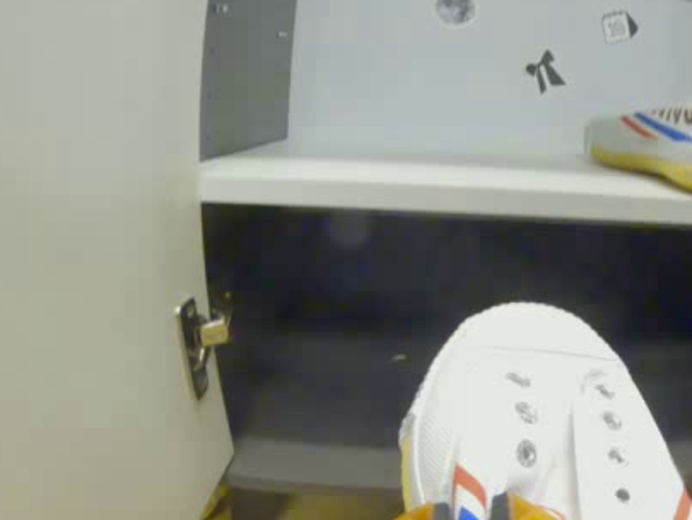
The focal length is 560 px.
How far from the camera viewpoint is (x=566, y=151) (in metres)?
0.538

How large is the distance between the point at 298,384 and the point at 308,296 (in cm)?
16.1

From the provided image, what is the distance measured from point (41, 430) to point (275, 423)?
0.733ft

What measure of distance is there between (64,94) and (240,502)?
34.4 cm

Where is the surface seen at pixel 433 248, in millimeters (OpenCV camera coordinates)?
(87, -12, 548)

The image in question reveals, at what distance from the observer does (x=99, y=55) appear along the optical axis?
0.189 m

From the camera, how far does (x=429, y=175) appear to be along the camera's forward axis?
0.311 metres

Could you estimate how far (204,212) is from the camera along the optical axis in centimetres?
31.1

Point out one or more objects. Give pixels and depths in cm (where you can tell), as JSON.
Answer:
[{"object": "open shoe cabinet", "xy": [552, 189], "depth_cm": 27.5}, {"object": "matching sneaker", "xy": [691, 132], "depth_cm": 27.1}, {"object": "white sneaker", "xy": [552, 428]}]

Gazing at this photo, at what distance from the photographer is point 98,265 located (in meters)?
0.207

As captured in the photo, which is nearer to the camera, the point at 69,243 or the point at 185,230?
the point at 69,243

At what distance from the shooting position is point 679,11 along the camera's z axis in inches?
18.07

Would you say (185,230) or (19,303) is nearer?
(19,303)

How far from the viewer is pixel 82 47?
0.177 metres

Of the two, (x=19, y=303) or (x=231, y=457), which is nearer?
(x=19, y=303)

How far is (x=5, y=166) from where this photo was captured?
14.9 cm

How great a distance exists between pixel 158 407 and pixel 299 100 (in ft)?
1.334

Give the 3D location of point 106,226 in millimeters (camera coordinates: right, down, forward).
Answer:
(-100, -14, 213)
